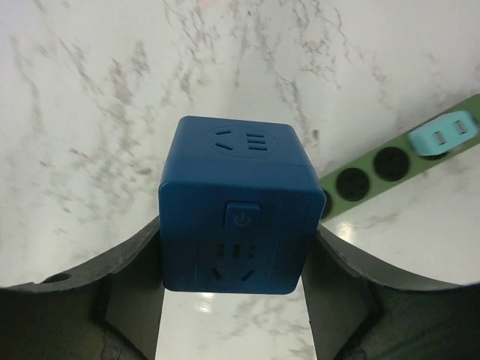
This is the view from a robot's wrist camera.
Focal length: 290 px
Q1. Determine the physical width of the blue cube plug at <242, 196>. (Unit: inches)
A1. 2.3 in.

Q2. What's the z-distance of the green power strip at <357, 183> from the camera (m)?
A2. 0.319 m.

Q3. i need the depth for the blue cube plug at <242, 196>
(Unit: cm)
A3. 10.0 cm.

